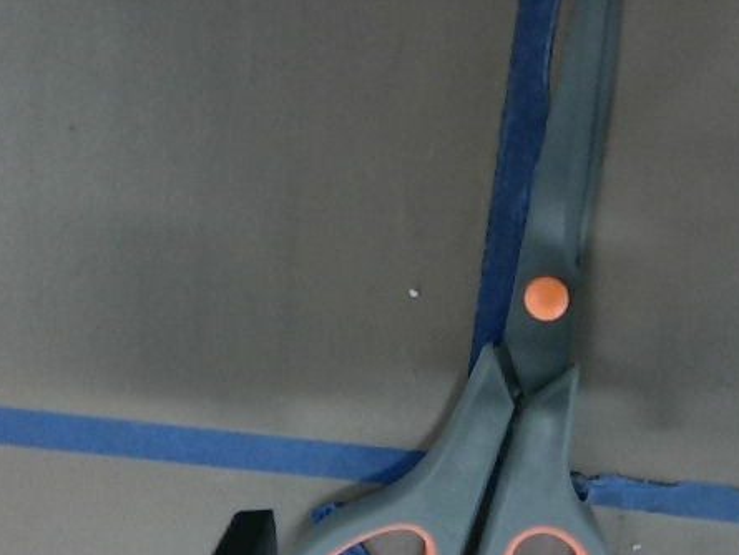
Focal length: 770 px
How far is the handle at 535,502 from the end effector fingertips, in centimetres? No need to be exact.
About 3 centimetres from the handle at 535,502.
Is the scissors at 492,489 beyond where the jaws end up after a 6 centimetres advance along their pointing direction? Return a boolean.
false
